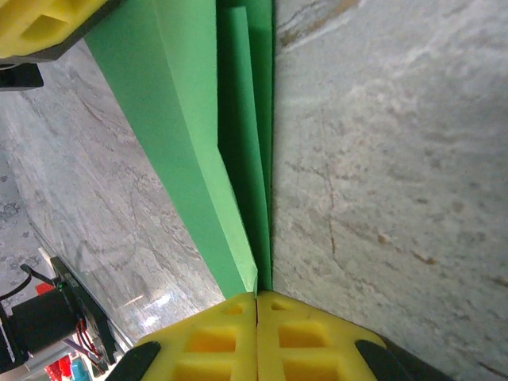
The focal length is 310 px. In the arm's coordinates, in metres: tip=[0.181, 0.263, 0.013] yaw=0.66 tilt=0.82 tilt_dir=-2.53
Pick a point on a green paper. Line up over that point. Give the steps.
Green paper: at (154, 49)
Going straight down, the gripper lands at: (263, 304)
Gap right in the image ≈ -0.041 m
Gap up in the image ≈ 0.072 m
Image right, in the arm's axes = (cos(yaw), sin(yaw)) = (cos(0.66), sin(0.66)) = (0.790, 0.613)
Image up, in the arm's axes = (-sin(yaw), cos(yaw)) = (-0.613, 0.790)
Move = gap right × image right + gap up × image up = -0.041 × (0.790, 0.613) + 0.072 × (-0.613, 0.790) = (-0.077, 0.032) m
New position = tip + move = (0.181, 0.263) + (-0.077, 0.032) = (0.104, 0.295) m
Length of the move = √((-0.077)² + 0.032²) = 0.083 m
Lined up before the move (within 0.02 m)? 0.083 ≥ 0.02, so no
